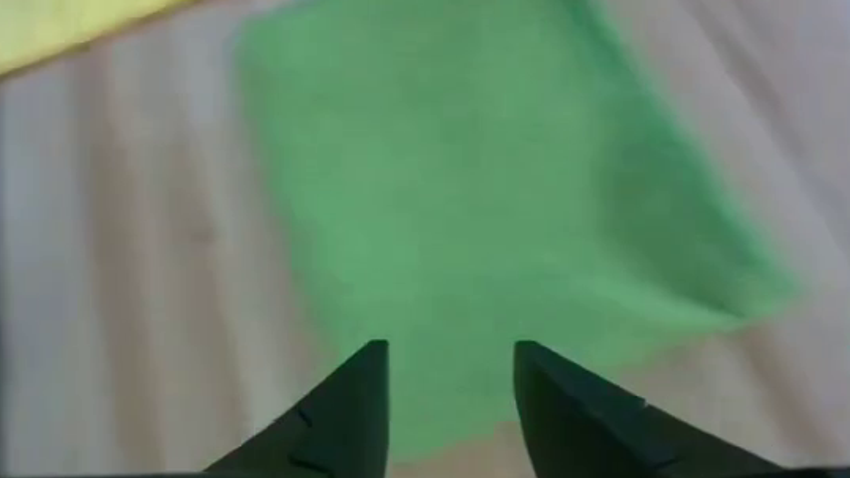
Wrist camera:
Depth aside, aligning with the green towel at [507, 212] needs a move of 2.5 cm right and 0.9 cm up.
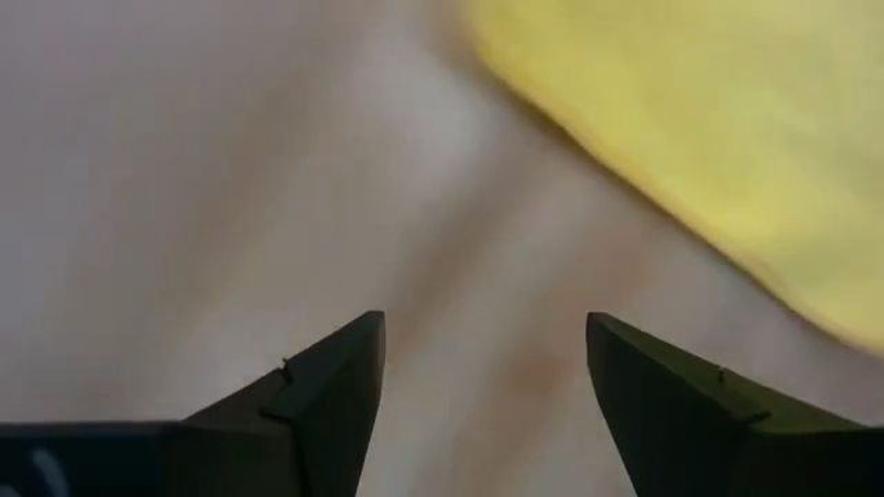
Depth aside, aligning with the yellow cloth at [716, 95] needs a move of 8.9 cm right and 5.4 cm up.
